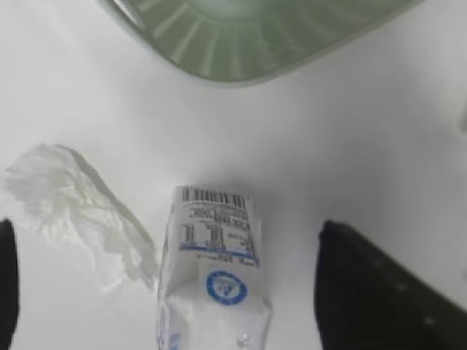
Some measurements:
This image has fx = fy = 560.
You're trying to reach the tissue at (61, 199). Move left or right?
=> Left
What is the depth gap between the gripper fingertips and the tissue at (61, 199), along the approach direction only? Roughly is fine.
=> 0.14 metres
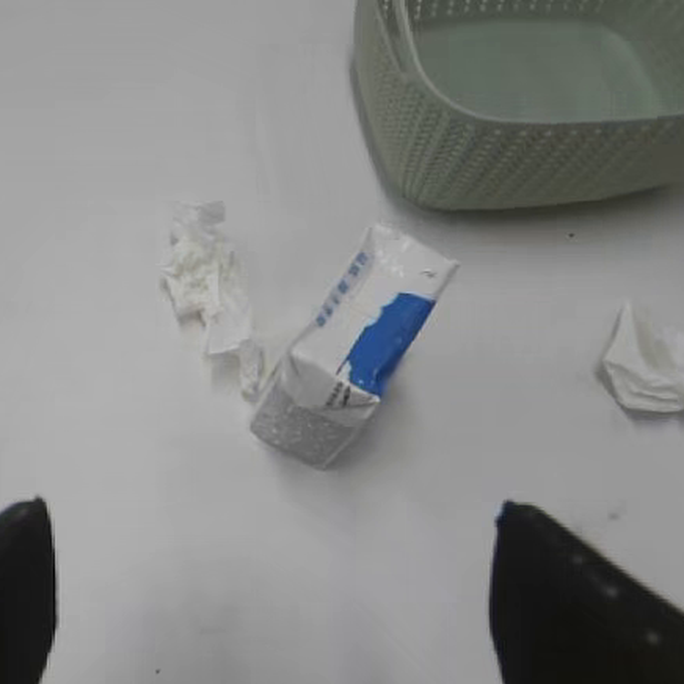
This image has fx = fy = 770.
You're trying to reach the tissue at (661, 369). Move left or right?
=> Right
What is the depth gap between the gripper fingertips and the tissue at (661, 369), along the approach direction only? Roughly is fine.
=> 0.25 metres
